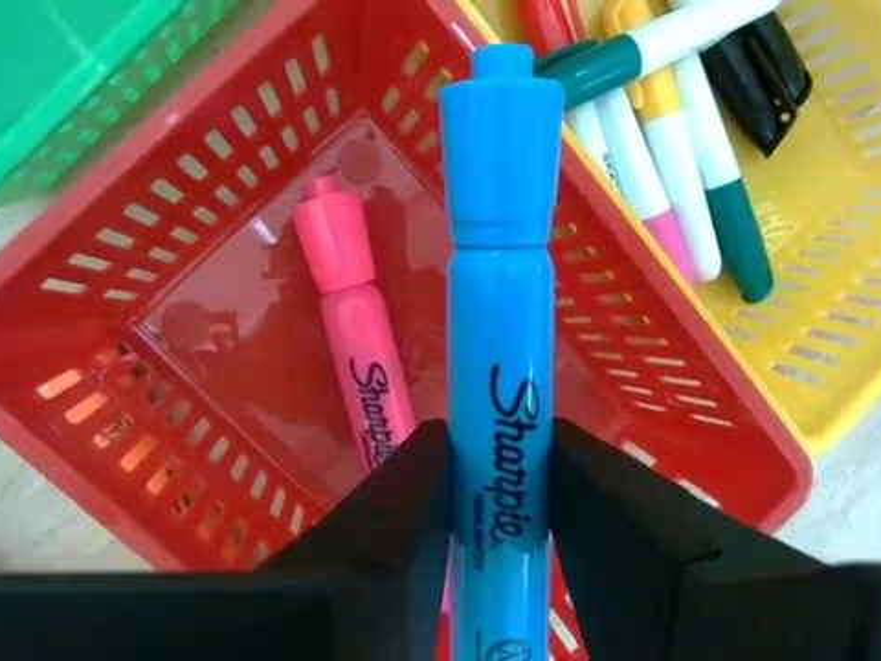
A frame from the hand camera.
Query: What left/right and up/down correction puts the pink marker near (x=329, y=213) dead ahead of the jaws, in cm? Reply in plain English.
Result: 3.7 centimeters left and 3.3 centimeters up, roughly.
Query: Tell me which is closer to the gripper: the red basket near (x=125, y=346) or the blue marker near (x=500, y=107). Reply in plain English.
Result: The blue marker.
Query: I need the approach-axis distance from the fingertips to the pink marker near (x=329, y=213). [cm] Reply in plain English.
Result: The pink marker near (x=329, y=213) is 5.8 centimeters ahead.
